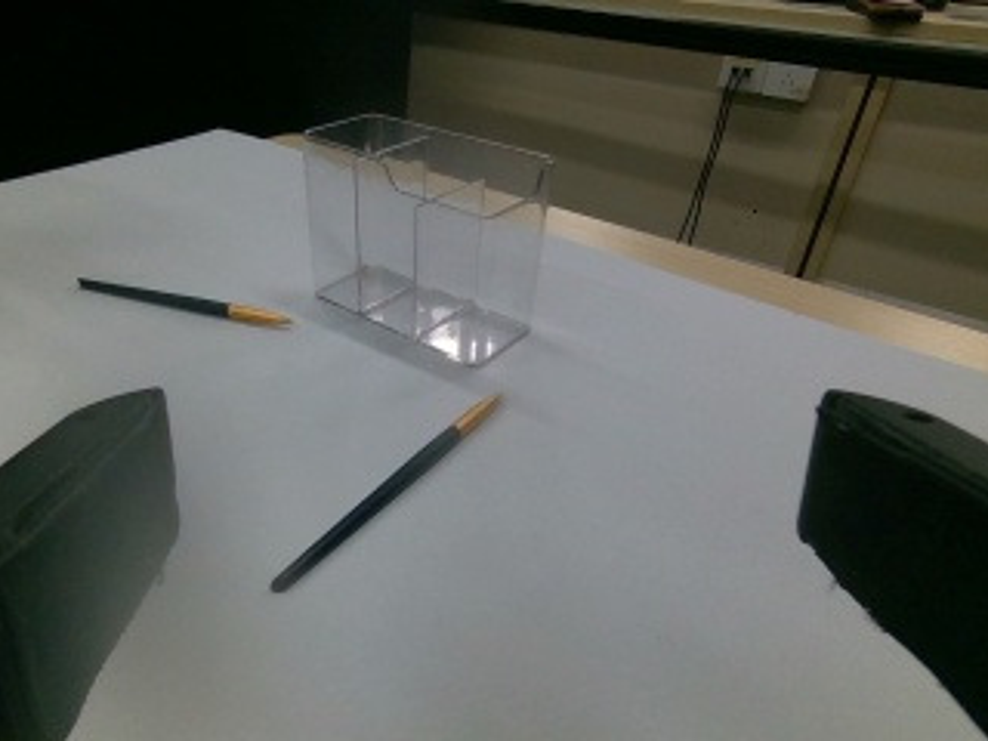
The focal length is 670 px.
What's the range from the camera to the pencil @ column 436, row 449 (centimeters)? approximately 29.5 cm
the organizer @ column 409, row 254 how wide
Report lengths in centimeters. approximately 13.2 cm
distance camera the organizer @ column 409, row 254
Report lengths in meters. approximately 0.345 m
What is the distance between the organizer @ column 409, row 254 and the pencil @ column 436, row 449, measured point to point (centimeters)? approximately 10.8 cm
